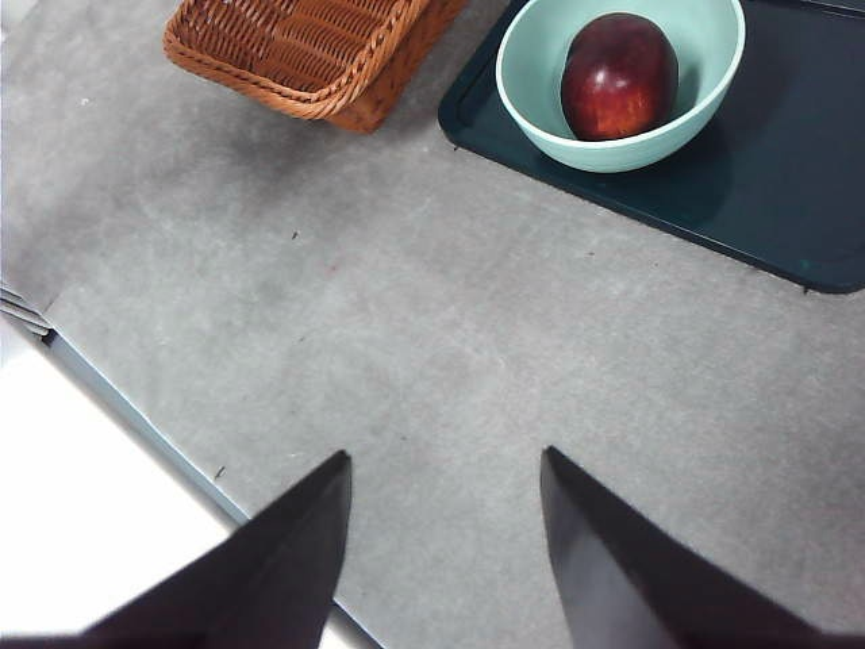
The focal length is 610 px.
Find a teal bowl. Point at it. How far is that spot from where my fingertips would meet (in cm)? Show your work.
Where the fingertips would meet: at (448, 469), depth ~ 12.3 cm
Teal bowl: at (534, 102), depth ~ 33.7 cm
Forward = object depth - fingertip depth = 33.7 - 12.3 = 21.4 cm
Right of the fingertips ~ 4.9 cm
Down from the fingertips ~ -15.1 cm
Straight-line distance = sqrt(forward**2 + right**2 + down**2) = sqrt(21.4**2 + 4.9**2 + (-15.1)**2) = 26.6 cm
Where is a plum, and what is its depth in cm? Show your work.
Position in the image: (619, 77)
Edges: (562, 77), (677, 77)
Size in pixels = 677 - 562 = 115 px
Real size ~ 5.6 cm
Distance from the camera = focal length * real size / size in pixels = 610 * 5.6 / 115 = 29.7 cm
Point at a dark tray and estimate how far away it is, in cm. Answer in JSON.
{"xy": [771, 203], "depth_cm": 30.6}
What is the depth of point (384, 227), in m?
0.386
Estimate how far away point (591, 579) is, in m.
0.091
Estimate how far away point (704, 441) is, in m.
0.281
